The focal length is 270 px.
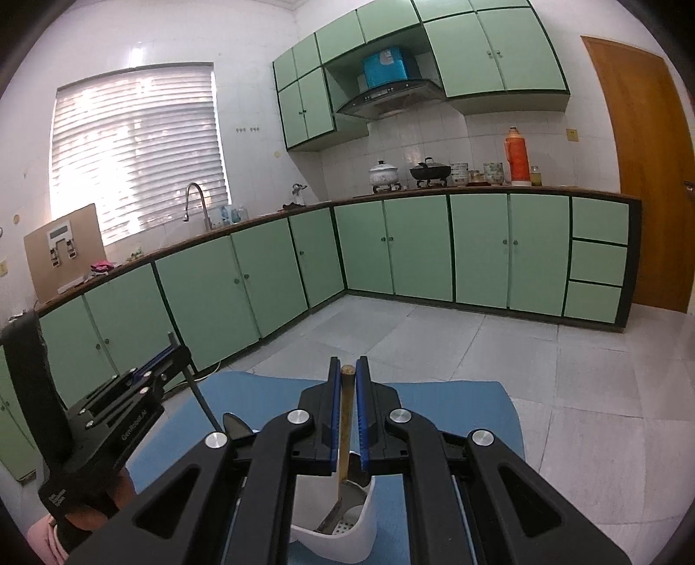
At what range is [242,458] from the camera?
2.53 inches

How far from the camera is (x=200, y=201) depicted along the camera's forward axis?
1.692 metres

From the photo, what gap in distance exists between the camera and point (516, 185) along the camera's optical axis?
1155 mm

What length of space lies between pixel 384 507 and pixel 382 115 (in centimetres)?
248.2

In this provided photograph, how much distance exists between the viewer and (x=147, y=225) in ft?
4.694

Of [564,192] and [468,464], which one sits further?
[564,192]

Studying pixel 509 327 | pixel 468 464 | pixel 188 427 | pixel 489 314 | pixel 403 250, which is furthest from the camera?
pixel 403 250

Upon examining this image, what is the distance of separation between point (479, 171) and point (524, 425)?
1.442m

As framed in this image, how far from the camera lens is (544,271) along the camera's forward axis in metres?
1.191

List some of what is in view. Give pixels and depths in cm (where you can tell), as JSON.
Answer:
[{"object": "white utensil holder", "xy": [348, 539]}, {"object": "blue mat", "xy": [456, 404], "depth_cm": 35.8}, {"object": "wooden handle", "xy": [346, 417]}, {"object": "floor", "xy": [565, 370], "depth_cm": 91.4}, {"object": "wooden door", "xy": [647, 165]}]

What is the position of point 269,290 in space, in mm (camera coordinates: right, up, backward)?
(-502, 40, -1674)

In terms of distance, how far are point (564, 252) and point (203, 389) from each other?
1.637 metres

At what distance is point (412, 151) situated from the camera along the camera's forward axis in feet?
6.362

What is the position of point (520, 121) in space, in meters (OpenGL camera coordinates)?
(1.222, 1.240, -1.282)

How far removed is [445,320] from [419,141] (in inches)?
56.86

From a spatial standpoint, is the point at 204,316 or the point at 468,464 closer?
the point at 468,464

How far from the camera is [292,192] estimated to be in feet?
7.454

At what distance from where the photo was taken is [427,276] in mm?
1731
